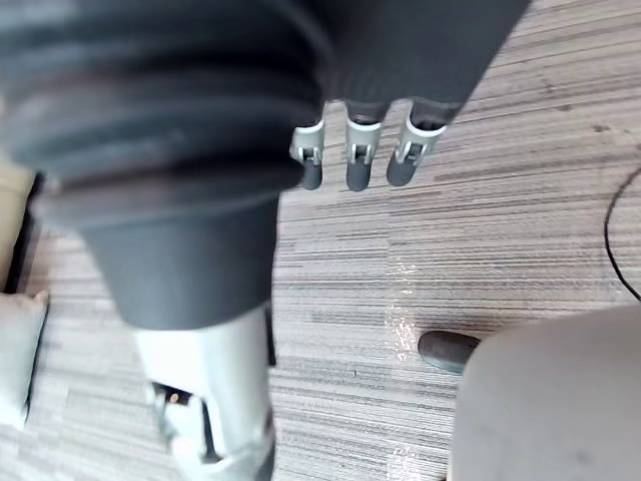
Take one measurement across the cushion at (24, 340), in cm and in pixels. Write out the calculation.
True span ≈ 40.7 cm
Opposite edges: (24, 295), (24, 425)
Apparent span = 425 − 295 = 130 px
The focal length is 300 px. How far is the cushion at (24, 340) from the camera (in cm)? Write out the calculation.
Distance from the camera = focal length × true span / apparent span = 300 × 40.7 / 130 = 93.9 cm
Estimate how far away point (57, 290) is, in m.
1.020
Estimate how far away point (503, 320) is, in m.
0.527
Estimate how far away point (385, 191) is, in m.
0.661
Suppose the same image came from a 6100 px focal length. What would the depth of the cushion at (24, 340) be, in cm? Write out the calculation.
Distance from the camera = focal length × true span / apparent span = 6100 × 40.7 / 130 = 1909.8 cm
